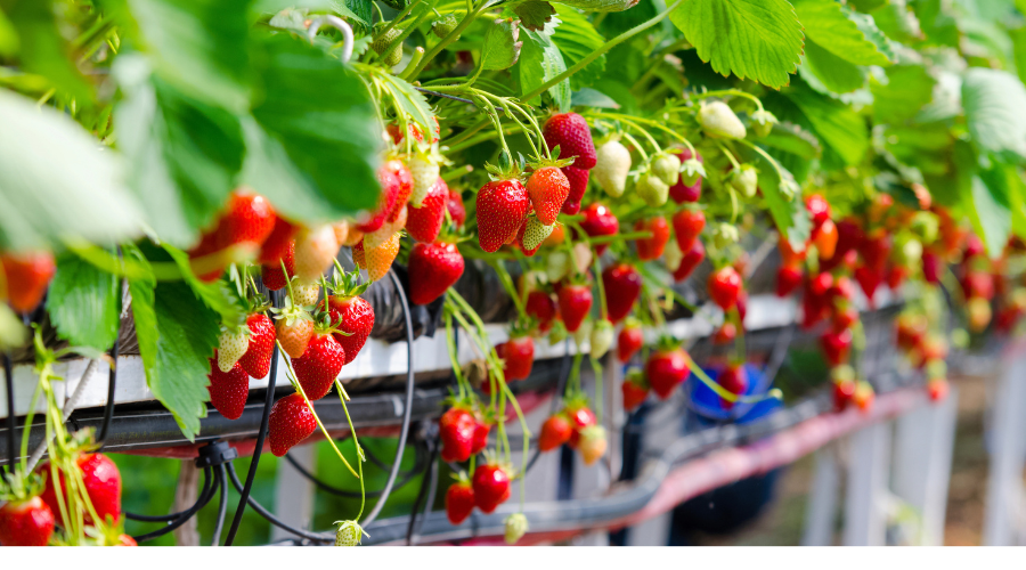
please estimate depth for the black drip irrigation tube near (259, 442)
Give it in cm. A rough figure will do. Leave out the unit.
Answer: 52
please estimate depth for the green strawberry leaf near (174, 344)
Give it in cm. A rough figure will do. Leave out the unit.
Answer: 43
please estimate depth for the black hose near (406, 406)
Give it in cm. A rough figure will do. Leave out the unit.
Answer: 62
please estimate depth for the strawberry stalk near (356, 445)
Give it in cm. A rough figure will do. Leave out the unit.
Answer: 52
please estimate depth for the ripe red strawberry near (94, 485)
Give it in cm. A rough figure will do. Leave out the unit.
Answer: 44
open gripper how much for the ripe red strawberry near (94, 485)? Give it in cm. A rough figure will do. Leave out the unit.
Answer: 4
